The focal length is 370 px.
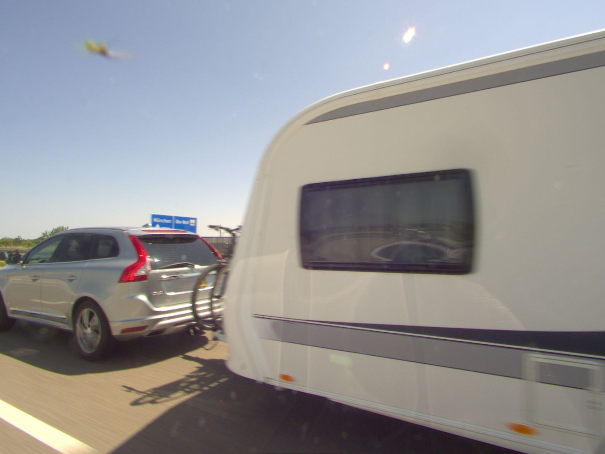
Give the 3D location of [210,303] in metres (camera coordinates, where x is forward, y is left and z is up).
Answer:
(3.80, 0.95, -0.76)

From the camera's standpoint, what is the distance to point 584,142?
6.28 ft

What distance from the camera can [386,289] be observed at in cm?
239

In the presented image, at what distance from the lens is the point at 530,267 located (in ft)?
6.91

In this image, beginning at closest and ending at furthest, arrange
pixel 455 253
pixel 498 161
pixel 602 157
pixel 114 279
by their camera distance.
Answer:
pixel 602 157
pixel 498 161
pixel 455 253
pixel 114 279

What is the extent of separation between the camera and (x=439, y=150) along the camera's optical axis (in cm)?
227

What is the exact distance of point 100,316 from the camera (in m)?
4.41

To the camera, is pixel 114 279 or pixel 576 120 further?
pixel 114 279

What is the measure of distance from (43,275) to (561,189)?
19.8ft

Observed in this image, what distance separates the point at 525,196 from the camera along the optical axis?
2130 mm

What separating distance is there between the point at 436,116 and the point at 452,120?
95 millimetres

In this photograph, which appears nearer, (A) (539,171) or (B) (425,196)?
(A) (539,171)

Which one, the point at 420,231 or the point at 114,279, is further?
the point at 114,279

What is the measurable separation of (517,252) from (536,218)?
21cm

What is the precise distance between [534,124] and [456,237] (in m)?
0.72

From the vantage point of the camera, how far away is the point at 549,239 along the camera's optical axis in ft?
6.73

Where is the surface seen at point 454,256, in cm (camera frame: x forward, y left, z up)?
(230, -94, -18)

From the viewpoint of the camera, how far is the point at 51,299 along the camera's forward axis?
16.4 ft

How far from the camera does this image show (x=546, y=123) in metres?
2.01

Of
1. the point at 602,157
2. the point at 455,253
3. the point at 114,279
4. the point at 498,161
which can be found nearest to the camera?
the point at 602,157

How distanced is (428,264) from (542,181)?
0.75 metres

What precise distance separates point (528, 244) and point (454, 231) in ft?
1.31

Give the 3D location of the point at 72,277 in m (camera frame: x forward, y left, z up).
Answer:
(4.72, 2.96, -0.62)
